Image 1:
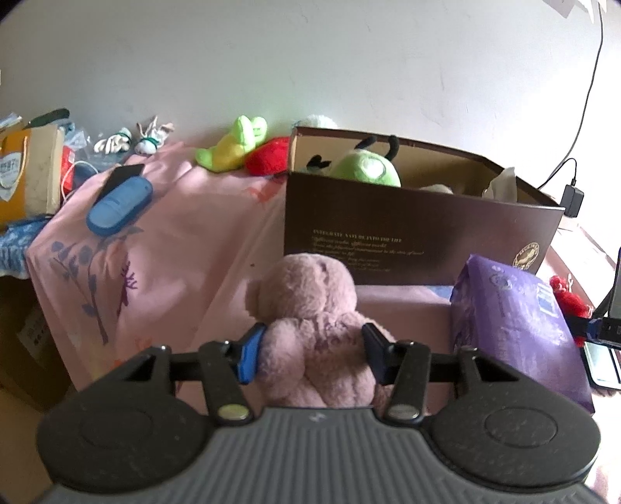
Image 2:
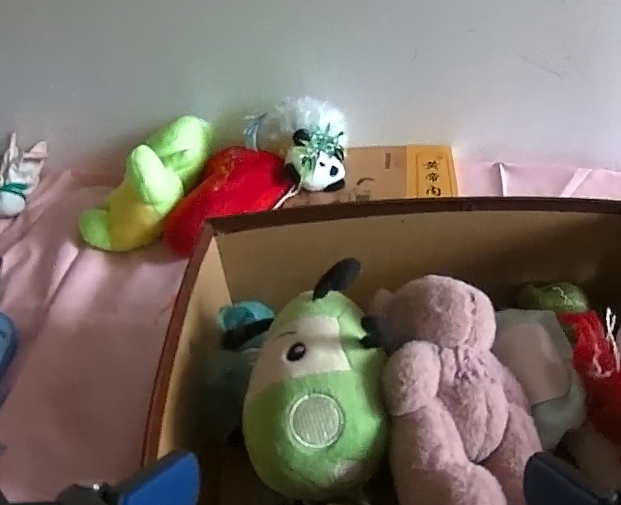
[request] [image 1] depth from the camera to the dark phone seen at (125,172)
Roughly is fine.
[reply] Approx. 46 cm.
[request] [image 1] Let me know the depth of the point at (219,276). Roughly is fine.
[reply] Approx. 29 cm.
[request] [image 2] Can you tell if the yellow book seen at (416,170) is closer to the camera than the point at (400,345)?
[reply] Nope.
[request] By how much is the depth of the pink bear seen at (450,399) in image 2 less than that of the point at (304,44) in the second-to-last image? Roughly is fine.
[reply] 30 cm.
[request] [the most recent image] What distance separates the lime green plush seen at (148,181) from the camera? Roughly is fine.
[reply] Approx. 46 cm.
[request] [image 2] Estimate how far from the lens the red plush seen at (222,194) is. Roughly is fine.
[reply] Approx. 47 cm.
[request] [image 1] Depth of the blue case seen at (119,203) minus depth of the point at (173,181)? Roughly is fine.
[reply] Approx. -11 cm.
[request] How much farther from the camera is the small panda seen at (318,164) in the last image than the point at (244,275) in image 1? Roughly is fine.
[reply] 24 cm.
